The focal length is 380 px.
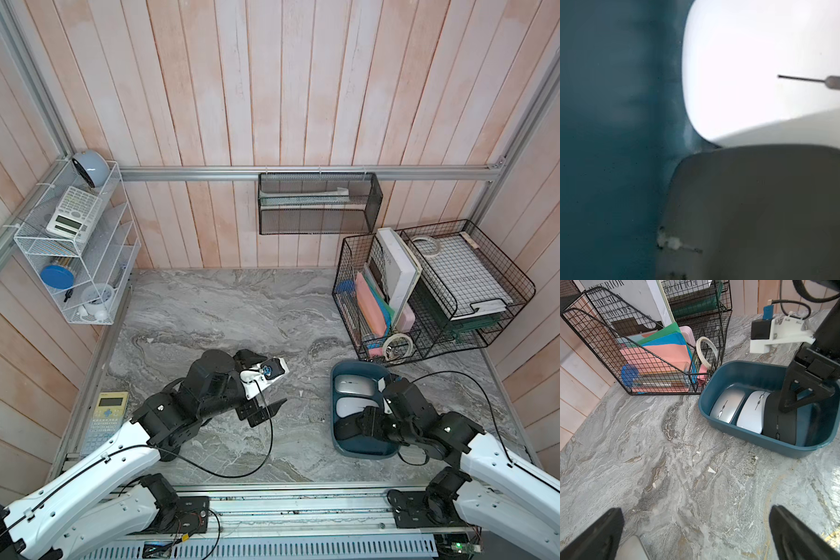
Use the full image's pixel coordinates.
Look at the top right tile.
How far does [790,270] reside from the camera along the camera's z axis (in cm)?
9.3

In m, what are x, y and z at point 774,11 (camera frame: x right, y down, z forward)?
(0.023, -0.038, 0.113)

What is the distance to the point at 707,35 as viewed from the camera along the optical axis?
13.1cm

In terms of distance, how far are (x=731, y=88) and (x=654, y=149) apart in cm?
4.9

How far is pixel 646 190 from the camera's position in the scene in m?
0.165

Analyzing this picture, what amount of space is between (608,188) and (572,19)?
5.8 centimetres

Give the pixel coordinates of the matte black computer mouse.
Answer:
(784,224)

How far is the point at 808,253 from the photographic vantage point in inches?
3.59

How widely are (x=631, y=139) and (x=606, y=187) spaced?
0.059 ft

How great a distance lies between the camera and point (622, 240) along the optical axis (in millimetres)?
161

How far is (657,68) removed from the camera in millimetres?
158

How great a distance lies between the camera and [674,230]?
4.85 inches

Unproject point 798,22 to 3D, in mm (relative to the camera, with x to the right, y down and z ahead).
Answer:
(29, -33, 108)

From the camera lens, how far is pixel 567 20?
132 mm

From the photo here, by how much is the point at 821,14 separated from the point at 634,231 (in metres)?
0.107
